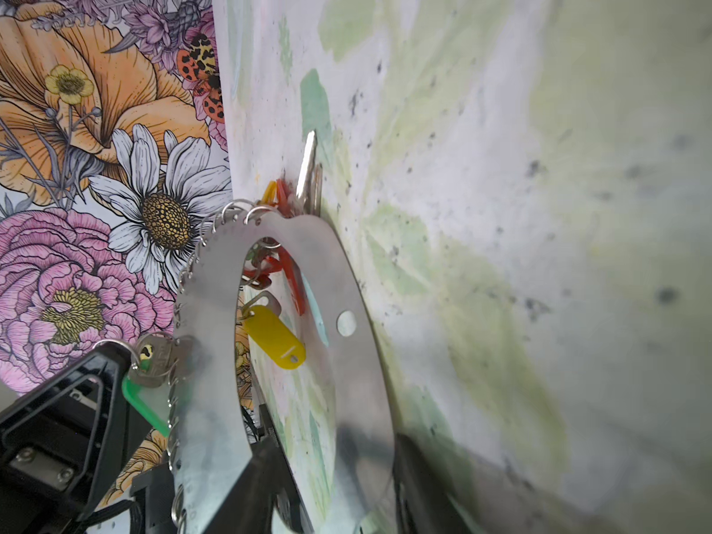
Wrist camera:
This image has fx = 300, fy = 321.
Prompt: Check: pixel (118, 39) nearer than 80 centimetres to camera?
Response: yes

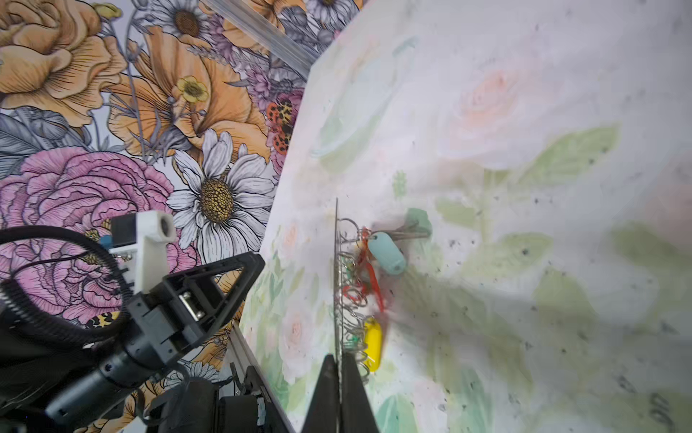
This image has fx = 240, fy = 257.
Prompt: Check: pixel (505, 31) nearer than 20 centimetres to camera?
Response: no

